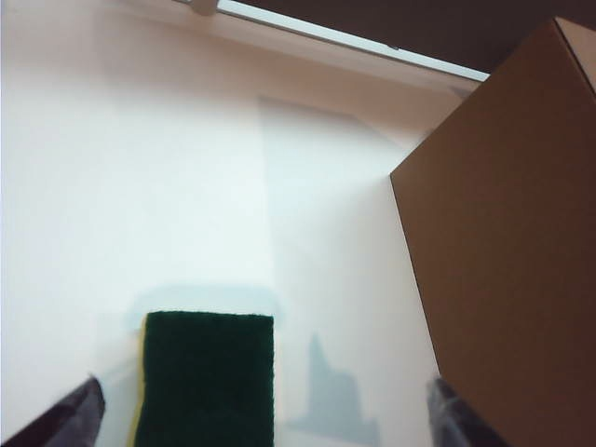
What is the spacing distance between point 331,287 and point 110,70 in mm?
225

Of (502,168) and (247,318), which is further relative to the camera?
(502,168)

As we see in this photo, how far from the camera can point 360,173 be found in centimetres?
37.3

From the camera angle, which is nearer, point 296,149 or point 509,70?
point 509,70

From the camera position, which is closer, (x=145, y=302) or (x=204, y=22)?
(x=145, y=302)

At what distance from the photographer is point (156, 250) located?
262mm

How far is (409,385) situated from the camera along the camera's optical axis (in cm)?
29.6

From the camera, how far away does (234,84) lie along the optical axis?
1.166ft

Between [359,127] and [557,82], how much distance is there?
0.18 metres

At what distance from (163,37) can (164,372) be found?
267 mm

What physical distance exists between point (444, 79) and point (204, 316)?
0.42 meters

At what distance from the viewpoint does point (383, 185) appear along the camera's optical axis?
0.38m

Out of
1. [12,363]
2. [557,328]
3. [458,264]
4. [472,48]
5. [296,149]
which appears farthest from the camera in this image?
[472,48]

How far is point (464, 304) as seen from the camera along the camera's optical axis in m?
0.29

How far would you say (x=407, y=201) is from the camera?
0.36 meters

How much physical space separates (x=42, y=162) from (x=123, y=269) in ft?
0.27

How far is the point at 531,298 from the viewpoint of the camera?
24.5cm

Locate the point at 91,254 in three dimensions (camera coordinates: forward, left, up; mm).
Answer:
(244, 123, -17)

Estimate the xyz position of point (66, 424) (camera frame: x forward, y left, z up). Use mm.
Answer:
(83, 47, -39)

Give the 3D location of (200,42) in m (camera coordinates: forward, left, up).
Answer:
(0.360, 0.089, 0.155)

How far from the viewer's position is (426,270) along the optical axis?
1.079 ft

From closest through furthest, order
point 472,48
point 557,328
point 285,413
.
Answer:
point 557,328 → point 285,413 → point 472,48

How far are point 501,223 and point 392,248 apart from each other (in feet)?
0.32
